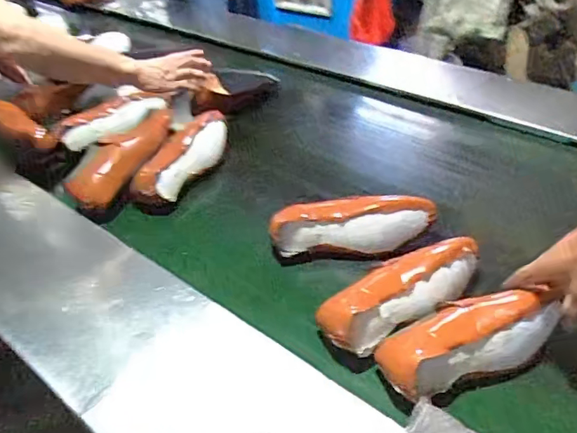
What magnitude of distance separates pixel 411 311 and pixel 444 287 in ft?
0.19

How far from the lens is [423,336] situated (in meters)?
0.61

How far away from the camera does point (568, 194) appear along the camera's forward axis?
94.3cm

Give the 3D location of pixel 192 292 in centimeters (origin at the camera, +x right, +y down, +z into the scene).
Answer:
(-14.4, 11.4, 74.4)

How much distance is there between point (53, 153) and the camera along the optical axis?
1.06 meters

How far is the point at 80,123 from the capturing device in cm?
107.2

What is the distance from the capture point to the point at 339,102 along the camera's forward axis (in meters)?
1.25

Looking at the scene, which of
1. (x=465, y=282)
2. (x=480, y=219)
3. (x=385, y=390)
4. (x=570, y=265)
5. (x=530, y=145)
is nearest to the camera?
(x=570, y=265)

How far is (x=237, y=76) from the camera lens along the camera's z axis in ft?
4.23

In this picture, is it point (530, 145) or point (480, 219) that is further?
point (530, 145)

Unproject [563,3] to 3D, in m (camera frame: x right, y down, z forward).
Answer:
(0.717, -0.554, 1.293)

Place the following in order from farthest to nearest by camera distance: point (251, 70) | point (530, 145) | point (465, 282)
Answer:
point (251, 70), point (530, 145), point (465, 282)

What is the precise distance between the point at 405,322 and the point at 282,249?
231 mm

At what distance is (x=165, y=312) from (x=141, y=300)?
1.76 inches

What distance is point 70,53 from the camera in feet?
2.89

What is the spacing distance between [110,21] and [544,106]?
1478 mm

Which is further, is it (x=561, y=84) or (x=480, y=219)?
(x=561, y=84)

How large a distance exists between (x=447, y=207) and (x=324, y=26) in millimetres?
1907

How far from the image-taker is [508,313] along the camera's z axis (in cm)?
62.4

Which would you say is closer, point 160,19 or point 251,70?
point 251,70

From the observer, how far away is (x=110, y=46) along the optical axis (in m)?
1.51

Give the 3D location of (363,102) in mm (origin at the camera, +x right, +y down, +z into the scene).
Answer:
(186, -282, 1231)

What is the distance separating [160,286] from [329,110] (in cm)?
65.8
